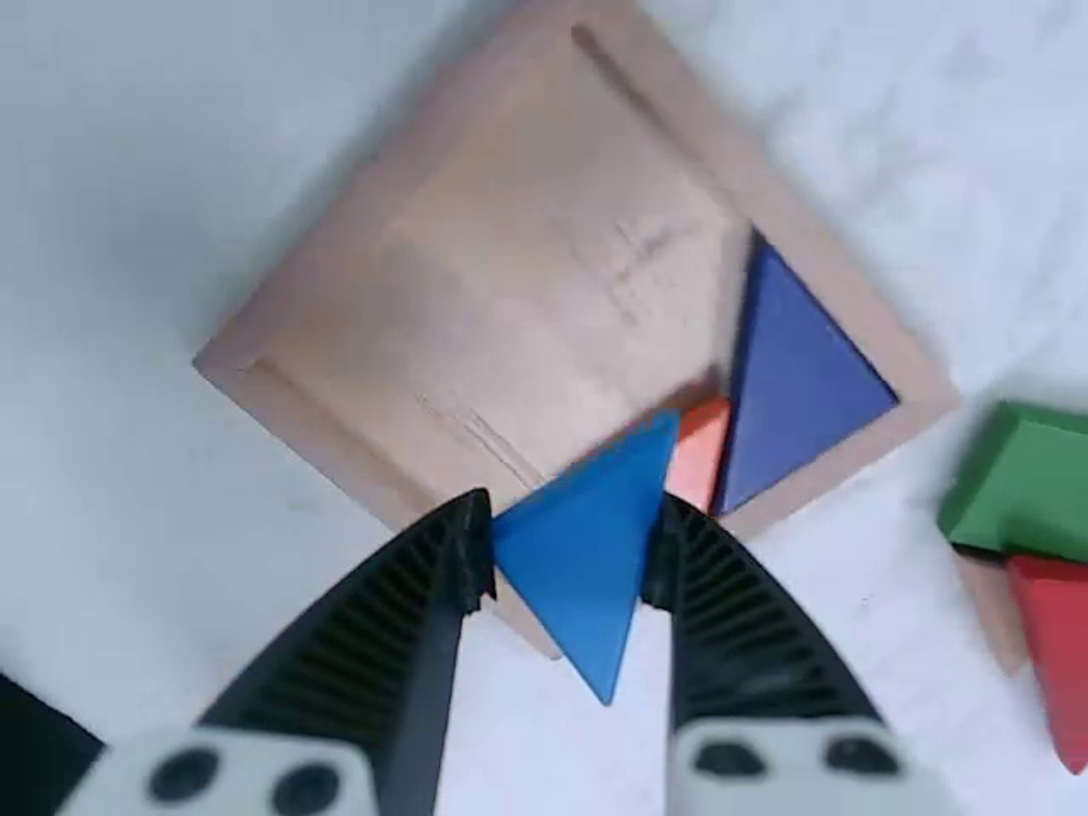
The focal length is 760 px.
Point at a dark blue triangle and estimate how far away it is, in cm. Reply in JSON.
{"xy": [799, 376], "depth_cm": 16.4}
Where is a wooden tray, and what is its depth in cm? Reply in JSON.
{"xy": [495, 306], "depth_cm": 16.6}
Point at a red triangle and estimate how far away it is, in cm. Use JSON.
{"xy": [1054, 631], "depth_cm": 18.2}
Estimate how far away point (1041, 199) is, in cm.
15.2
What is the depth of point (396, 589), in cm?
10.4
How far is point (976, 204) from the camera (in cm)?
15.3
